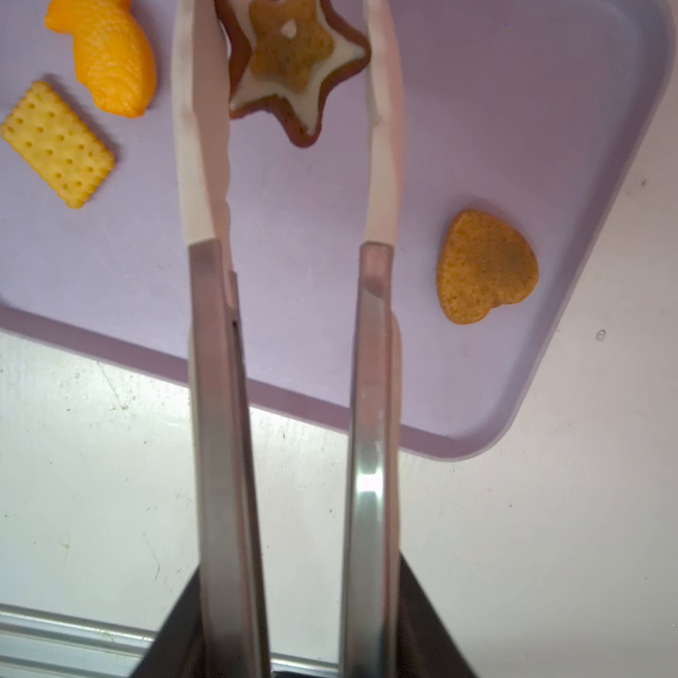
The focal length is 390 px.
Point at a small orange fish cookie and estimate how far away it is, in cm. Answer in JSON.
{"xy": [89, 9], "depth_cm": 17.1}
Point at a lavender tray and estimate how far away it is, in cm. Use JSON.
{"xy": [536, 67], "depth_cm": 18.5}
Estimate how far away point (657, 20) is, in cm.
17.5
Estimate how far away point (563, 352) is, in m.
0.220
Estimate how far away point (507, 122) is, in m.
0.191
